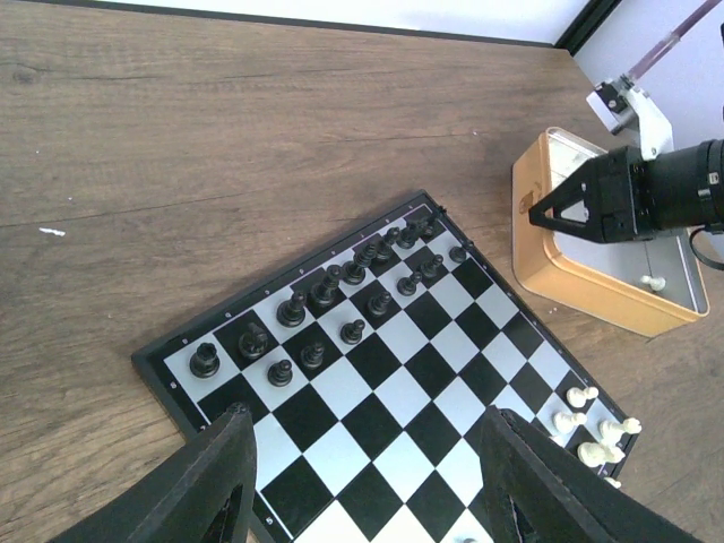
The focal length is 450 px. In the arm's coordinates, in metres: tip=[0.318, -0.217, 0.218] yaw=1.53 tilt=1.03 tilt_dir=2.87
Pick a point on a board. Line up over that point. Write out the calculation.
Board: at (368, 438)
Where the gripper would land: (245, 505)
Error right in the picture ≈ 0.070 m
Error up in the picture ≈ 0.040 m
Picture right, in the arm's axes = (cos(yaw), sin(yaw)) = (cos(1.53), sin(1.53)) = (0.041, 0.999)
Picture up, in the arm's axes = (-sin(yaw), cos(yaw)) = (-0.999, 0.041)
Move = error right · picture right + error up · picture up = 0.070 · (0.041, 0.999) + 0.040 · (-0.999, 0.041) = (-0.037, 0.072) m
New position = tip + move = (0.318, -0.217) + (-0.037, 0.072) = (0.281, -0.145) m
Length of the move = √((-0.037)² + 0.072²) = 0.081 m
Lined up before moving (within 0.02 m)? 0.081 ≥ 0.02, so no
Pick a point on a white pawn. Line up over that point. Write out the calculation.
White pawn: at (577, 396)
Where the gripper would land: (245, 505)
Error right in the picture ≈ 0.249 m
Error up in the picture ≈ 0.081 m
Picture right, in the arm's axes = (cos(yaw), sin(yaw)) = (cos(1.53), sin(1.53)) = (0.041, 0.999)
Picture up, in the arm's axes = (-sin(yaw), cos(yaw)) = (-0.999, 0.041)
Move = error right · picture right + error up · picture up = 0.249 · (0.041, 0.999) + 0.081 · (-0.999, 0.041) = (-0.071, 0.252) m
New position = tip + move = (0.318, -0.217) + (-0.071, 0.252) = (0.247, 0.035) m
Length of the move = √((-0.071)² + 0.252²) = 0.262 m
Lined up before moving (within 0.02 m)? 0.262 ≥ 0.02, so no
